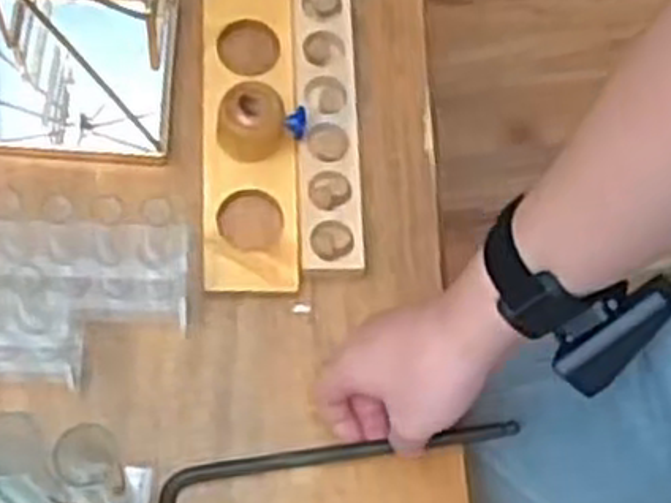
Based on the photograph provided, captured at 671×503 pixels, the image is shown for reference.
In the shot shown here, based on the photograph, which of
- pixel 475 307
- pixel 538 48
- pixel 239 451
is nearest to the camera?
pixel 475 307

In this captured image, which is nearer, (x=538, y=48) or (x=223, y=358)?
(x=223, y=358)

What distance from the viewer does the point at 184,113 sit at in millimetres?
770

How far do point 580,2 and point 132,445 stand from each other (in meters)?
1.296

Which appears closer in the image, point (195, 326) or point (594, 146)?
point (594, 146)

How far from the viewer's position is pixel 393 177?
786mm

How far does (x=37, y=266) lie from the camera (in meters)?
0.642

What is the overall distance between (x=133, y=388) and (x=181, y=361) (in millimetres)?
36

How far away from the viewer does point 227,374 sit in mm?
725

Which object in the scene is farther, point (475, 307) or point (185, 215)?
point (185, 215)

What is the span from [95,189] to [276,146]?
0.417 ft

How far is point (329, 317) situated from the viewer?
2.433 ft

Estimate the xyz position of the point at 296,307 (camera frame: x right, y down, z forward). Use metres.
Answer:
(-0.027, 0.038, 0.736)

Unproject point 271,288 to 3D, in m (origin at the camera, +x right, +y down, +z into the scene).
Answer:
(-0.043, 0.025, 0.733)

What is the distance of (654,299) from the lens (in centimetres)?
55.6

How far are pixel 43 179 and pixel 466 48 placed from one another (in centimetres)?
105.0

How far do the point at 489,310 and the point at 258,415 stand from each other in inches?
8.77

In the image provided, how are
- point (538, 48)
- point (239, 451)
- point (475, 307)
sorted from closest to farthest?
point (475, 307)
point (239, 451)
point (538, 48)

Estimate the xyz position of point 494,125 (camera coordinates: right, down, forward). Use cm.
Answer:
(23.3, -18.5, 163.6)

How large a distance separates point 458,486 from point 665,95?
1.081 feet

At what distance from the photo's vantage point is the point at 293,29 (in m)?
0.793

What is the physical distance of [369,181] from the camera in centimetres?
77.9

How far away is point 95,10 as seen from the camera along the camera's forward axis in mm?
861
